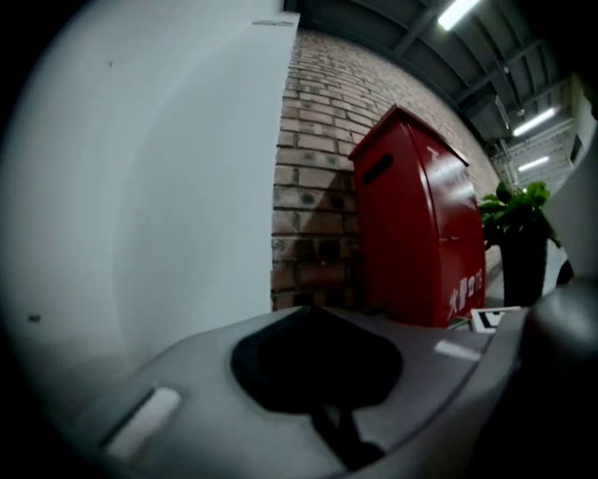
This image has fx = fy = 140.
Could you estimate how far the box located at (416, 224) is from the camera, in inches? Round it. 7 in.
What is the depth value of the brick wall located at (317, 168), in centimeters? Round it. 35 cm.
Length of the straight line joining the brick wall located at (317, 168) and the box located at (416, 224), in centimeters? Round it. 27 cm.
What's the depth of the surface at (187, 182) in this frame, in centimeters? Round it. 22 cm.
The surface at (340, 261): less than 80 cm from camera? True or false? True.
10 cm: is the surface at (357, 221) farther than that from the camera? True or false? True.
